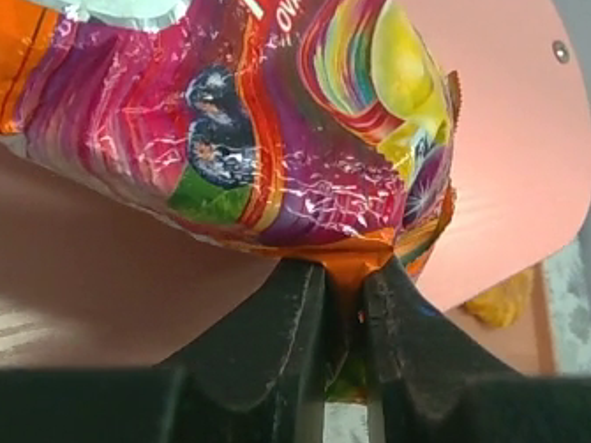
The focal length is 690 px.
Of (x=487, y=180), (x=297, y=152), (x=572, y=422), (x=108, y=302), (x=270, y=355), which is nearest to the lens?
(x=572, y=422)

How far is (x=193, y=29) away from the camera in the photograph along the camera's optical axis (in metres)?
0.106

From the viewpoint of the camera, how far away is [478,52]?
0.283 metres

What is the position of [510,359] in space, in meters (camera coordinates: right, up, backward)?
(0.254, -0.161, -0.808)

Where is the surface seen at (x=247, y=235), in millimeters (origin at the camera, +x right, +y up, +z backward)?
(-7, -2, -109)

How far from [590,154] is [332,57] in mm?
249

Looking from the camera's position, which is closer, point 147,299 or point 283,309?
point 283,309

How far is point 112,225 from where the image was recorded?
0.518 feet

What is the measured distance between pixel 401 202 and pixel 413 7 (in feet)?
0.542

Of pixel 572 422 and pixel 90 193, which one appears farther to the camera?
pixel 90 193

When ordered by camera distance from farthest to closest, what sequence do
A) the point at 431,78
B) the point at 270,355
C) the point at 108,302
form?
1. the point at 108,302
2. the point at 431,78
3. the point at 270,355

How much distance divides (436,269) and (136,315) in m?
0.106

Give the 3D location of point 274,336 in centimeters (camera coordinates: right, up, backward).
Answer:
(-0.3, -1.5, -9.1)

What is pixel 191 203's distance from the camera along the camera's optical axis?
104 mm

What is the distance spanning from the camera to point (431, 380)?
7.4cm

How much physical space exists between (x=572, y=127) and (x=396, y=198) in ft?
0.779

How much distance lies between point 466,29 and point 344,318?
0.664 ft

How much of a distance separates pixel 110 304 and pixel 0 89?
0.069 m

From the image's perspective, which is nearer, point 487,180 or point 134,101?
point 134,101

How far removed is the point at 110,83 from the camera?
0.099m

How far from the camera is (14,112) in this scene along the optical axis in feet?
0.314

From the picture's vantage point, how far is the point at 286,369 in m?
0.081

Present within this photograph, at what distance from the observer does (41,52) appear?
0.310 feet
